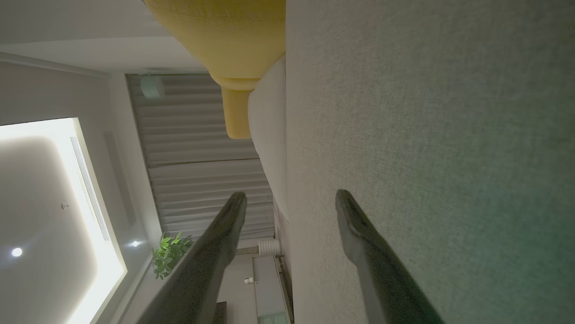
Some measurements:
Camera distance of point (x=446, y=308)?
0.11 meters
Which one is more distant from the lens: point (x=467, y=143) or point (x=282, y=269)?
point (x=282, y=269)
What's the depth to point (x=94, y=23)?
1.47 meters
